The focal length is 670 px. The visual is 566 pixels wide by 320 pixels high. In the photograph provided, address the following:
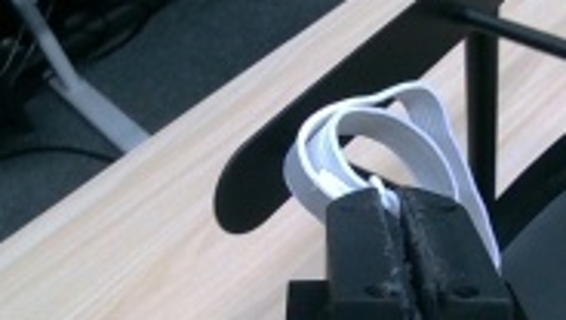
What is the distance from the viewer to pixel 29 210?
1523mm

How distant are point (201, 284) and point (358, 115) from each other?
257mm

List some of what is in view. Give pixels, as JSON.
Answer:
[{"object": "white elastic band", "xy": [379, 149]}]

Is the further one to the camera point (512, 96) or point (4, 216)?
point (4, 216)

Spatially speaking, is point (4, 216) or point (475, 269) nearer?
point (475, 269)

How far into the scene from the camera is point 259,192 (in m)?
0.153

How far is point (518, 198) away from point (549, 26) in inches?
7.02

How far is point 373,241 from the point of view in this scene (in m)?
0.090

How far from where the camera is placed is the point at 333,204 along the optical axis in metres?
0.105

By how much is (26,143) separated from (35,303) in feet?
4.540

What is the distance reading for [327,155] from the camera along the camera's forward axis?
0.412ft

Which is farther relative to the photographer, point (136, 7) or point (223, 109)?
point (136, 7)

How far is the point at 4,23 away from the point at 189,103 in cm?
62.1

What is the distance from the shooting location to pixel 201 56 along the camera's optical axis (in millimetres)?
1800

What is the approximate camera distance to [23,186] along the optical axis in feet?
5.204

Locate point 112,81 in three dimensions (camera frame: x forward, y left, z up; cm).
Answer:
(181.5, 44.5, 20.4)

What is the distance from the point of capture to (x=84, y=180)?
155.6 centimetres

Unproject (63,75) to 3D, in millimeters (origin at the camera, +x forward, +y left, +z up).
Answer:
(1714, 540, 207)
